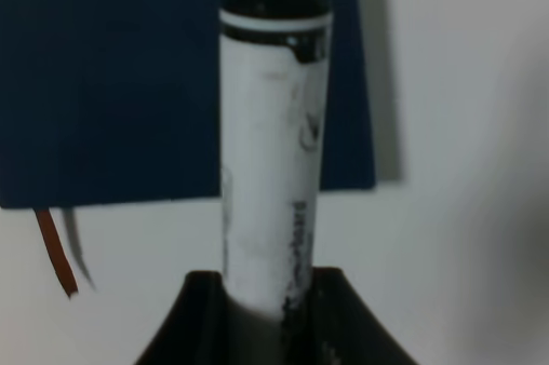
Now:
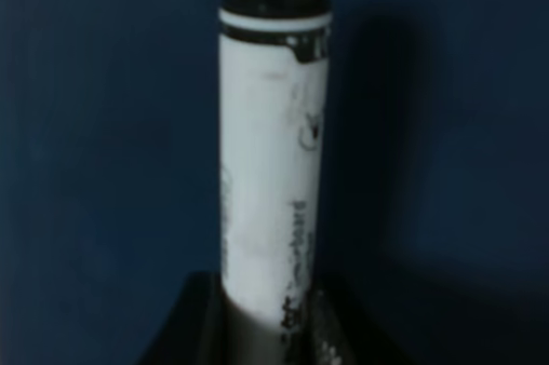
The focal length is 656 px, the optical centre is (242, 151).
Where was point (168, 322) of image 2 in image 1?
on the gripper
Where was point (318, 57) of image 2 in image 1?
on the gripper
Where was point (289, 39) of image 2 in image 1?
moved
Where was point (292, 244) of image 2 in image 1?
moved
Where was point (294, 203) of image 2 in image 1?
moved
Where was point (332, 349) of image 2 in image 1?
on the gripper
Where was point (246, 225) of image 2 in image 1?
moved
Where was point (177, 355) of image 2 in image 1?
on the gripper
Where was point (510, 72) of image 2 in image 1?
out of view
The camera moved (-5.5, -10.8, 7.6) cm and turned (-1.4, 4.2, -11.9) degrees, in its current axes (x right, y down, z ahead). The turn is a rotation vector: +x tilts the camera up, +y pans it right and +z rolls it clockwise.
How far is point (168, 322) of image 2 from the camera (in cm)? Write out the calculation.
Match in image 1: it moves with the camera, so can't triangulate
Depth ≈ 10.0 cm
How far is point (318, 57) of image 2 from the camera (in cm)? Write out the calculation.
Match in image 1: it moves with the camera, so can't triangulate
Depth ≈ 8.7 cm
